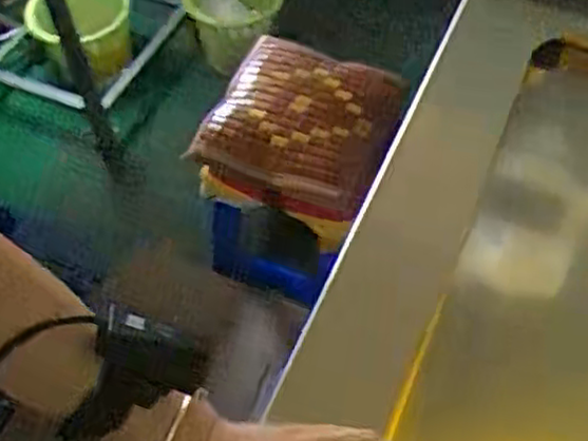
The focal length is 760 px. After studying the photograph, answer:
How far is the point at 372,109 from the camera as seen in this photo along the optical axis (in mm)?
1298

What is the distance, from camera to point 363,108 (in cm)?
130.4

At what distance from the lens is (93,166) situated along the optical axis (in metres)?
2.00

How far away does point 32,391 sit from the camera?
18.43 inches

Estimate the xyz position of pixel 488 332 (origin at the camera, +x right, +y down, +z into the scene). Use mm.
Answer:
(267, 155, 1036)

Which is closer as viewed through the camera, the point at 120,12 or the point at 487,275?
the point at 487,275

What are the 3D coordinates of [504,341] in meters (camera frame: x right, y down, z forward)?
(0.288, 0.166, 1.029)

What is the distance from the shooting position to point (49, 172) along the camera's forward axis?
2.04 meters

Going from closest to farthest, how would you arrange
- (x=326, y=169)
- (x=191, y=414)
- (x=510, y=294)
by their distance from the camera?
(x=191, y=414) < (x=510, y=294) < (x=326, y=169)

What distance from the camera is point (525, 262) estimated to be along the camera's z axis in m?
0.99

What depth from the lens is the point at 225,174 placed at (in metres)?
1.39

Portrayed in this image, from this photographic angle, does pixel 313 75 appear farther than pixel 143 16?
No

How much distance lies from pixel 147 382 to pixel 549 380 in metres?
0.68

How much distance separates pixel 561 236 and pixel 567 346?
5.75 inches

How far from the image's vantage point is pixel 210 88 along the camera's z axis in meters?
1.96

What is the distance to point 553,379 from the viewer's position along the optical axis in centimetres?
99.0

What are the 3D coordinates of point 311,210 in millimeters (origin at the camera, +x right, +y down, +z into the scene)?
(32, -18, 1342)

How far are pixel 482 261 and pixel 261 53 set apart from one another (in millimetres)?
589

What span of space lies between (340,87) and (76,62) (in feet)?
2.65

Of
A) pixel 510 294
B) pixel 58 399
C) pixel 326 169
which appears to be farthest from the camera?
pixel 326 169

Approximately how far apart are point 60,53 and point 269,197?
2.592ft

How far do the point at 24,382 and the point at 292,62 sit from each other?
3.182 ft
